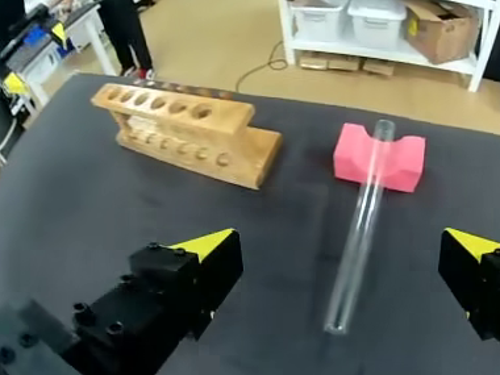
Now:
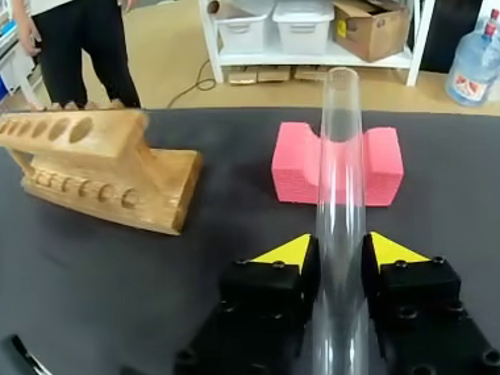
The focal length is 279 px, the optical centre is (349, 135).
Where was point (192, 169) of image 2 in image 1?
[275, 145]
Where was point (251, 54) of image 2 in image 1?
[324, 42]
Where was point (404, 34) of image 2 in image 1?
[471, 41]
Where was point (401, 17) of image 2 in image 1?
[470, 24]
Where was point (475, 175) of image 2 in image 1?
[484, 184]
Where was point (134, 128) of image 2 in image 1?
[246, 116]
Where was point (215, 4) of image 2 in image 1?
out of view
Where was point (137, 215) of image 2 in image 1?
[227, 172]
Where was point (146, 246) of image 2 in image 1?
[231, 195]
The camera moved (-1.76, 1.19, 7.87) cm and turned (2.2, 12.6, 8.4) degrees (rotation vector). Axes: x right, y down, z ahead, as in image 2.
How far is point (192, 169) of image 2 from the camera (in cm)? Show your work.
Same point in image 1: (275, 145)
Lens distortion: too large to triangulate
Estimated depth: about 18.6 cm
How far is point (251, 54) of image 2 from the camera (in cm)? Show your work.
Same point in image 1: (324, 42)
Lens distortion: too large to triangulate
Estimated depth: about 141.7 cm
